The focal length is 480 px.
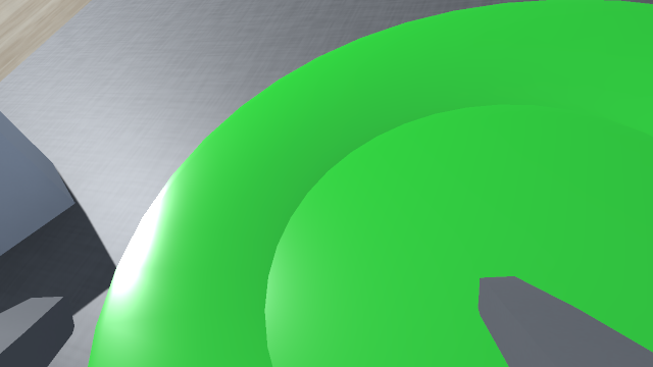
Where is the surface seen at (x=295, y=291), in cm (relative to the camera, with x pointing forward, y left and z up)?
(14.4, 0.9, -3.2)

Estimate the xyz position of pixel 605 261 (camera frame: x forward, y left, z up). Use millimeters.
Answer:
(124, -72, -20)

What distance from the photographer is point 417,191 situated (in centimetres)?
15.6

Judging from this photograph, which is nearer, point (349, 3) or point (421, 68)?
point (421, 68)

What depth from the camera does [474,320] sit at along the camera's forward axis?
12.3cm

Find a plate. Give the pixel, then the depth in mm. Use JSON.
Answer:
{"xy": [405, 199], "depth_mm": 155}

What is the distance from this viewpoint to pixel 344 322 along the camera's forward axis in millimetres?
132

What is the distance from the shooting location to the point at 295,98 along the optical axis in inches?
7.59

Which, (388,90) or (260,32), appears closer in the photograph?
(388,90)

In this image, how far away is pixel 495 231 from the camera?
0.453ft

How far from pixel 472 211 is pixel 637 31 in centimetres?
8.9

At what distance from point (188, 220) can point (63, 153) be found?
11.6 centimetres

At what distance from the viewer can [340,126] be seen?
18.2 centimetres

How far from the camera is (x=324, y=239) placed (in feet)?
0.503

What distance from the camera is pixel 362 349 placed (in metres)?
0.126

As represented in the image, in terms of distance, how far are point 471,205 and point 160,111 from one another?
164 mm

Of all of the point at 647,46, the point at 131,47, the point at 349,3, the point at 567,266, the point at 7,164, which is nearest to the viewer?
the point at 567,266

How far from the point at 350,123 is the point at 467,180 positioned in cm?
5.1
